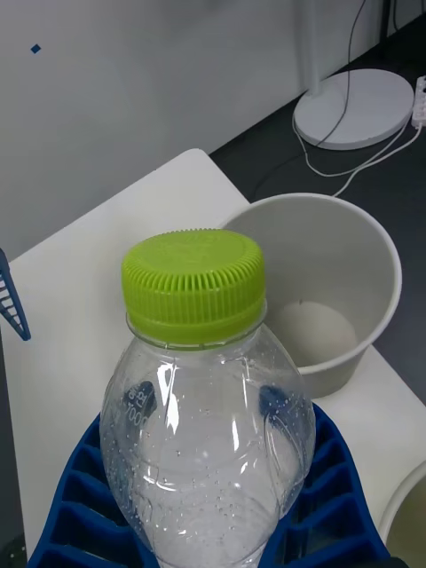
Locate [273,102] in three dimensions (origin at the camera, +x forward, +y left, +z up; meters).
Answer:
(1.925, -0.357, 1.026)

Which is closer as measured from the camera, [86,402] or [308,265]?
[308,265]

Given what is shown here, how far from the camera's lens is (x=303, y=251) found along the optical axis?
0.47m

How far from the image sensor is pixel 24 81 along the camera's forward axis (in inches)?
50.90

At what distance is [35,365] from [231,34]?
1.61 meters

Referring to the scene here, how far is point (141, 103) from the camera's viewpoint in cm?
156.2

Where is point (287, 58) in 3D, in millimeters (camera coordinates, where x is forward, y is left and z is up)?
(1770, -402, 1176)

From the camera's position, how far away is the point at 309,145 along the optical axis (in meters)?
1.77

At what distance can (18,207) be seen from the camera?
1609 millimetres

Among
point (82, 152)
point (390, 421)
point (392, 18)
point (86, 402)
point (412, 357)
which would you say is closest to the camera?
point (390, 421)

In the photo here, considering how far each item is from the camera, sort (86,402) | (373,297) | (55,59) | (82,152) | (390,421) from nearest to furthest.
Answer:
(373,297) < (390,421) < (86,402) < (55,59) < (82,152)

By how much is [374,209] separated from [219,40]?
1016 millimetres

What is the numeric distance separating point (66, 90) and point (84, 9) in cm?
28.5

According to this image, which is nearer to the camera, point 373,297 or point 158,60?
point 373,297

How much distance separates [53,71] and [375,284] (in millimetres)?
1468

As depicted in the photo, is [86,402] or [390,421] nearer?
[390,421]

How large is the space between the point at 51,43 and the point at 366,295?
1445 millimetres

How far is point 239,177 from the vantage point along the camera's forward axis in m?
1.82

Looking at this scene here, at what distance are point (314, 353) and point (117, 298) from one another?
1.295 ft

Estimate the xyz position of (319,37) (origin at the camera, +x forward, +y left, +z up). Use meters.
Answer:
(1.761, -0.564, 1.276)

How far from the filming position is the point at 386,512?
0.23 meters

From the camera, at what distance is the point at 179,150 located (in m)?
1.84

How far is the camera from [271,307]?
0.57 m
